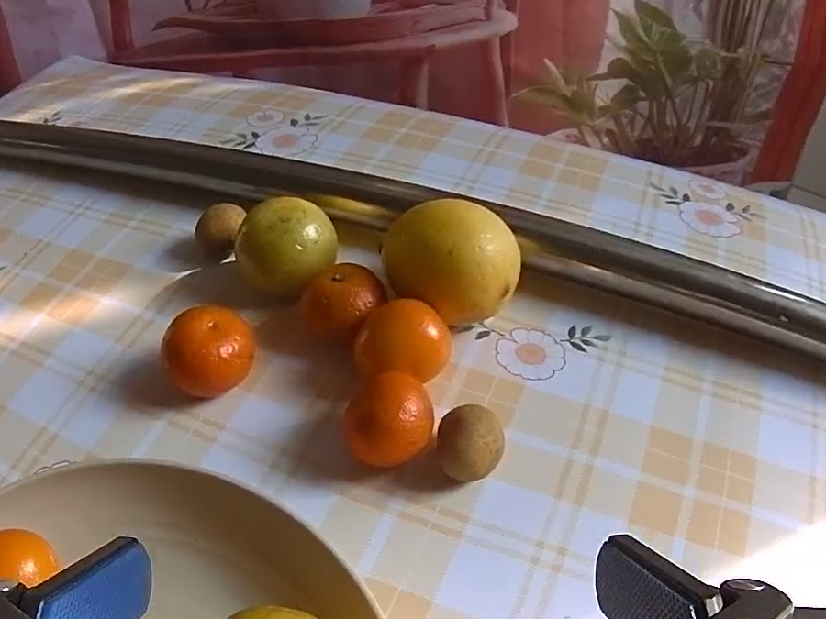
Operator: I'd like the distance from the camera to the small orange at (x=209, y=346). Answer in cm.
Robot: About 27.0 cm from the camera.
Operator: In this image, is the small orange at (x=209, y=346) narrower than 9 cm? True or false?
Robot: True
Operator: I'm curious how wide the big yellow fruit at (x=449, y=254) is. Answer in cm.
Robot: Around 5.9 cm, I'd say.
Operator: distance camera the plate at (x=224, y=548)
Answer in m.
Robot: 0.230 m.
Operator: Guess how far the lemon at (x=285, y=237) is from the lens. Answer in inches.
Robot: About 11.9 in from the camera.
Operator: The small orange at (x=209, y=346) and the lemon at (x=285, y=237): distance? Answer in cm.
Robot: Roughly 6.5 cm in a straight line.
